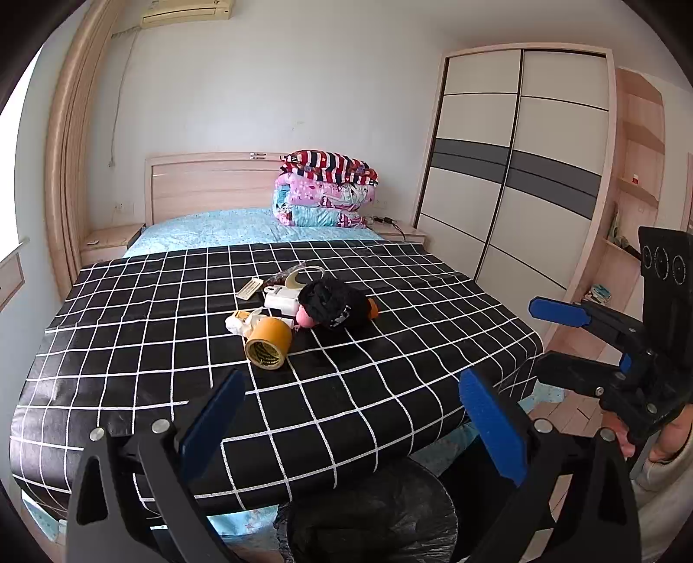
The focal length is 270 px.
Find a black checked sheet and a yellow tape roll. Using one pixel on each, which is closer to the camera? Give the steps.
Black checked sheet: pixel (138, 339), depth ≈ 26.9 cm
Yellow tape roll: pixel (268, 344), depth ≈ 29.8 cm
Depths: 26.9 < 29.8
Closer to the camera: black checked sheet
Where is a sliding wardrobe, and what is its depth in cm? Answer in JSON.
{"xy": [520, 157], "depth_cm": 146.4}
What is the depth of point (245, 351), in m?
0.279
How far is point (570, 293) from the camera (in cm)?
126.3
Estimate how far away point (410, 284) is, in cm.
54.2
